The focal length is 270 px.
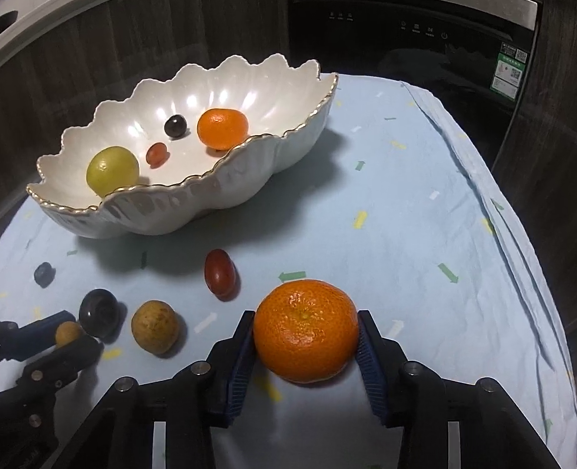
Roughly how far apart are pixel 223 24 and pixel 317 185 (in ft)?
2.010

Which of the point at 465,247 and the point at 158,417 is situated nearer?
the point at 158,417

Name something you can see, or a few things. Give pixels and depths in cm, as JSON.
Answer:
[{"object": "small red fruit", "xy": [157, 153], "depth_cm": 22.2}]

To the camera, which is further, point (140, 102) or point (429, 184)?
point (140, 102)

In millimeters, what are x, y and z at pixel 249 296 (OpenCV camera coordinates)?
(-21, 33, 139)

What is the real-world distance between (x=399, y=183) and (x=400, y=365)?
15.0 centimetres

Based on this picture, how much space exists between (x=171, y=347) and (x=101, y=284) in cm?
7.9

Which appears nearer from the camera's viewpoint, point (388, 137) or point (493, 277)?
point (493, 277)

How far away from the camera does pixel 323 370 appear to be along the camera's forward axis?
3.48 inches

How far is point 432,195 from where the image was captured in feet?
0.578

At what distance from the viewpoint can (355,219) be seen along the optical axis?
0.555 feet

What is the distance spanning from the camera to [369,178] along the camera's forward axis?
0.196 metres

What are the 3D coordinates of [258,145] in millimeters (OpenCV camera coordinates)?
(-14, -40, 117)

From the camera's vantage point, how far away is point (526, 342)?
9.3cm

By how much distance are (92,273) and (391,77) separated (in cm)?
54.9

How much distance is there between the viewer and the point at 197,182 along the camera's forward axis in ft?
0.389

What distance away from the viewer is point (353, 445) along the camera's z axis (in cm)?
8.3

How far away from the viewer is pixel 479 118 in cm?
31.5
